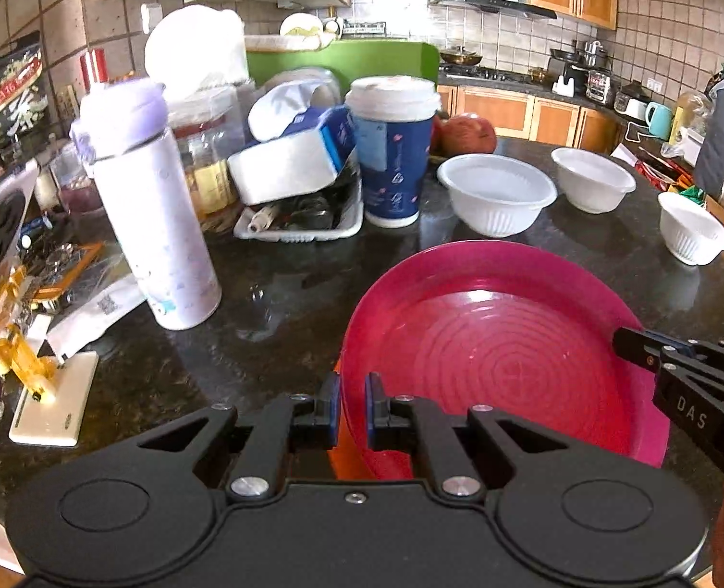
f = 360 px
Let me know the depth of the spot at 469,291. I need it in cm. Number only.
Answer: 21.5
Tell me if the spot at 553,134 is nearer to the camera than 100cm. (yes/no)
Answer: no
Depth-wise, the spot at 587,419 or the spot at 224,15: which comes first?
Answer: spot at 587,419
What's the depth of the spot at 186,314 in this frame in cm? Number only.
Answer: 25.9
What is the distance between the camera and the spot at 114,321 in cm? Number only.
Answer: 25.7
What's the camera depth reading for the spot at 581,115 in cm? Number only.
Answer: 208.1
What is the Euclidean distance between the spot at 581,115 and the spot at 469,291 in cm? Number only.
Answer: 279.8
